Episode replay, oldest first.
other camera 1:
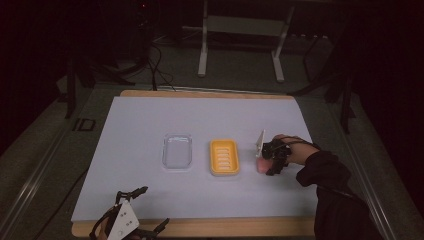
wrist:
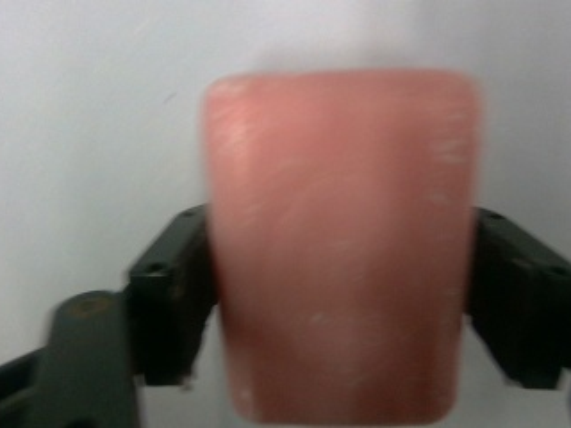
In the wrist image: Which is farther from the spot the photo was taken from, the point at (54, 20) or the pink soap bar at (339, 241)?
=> point at (54, 20)
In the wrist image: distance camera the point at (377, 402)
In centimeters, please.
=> 7.4
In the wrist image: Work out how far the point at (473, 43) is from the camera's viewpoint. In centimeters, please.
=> 9.1
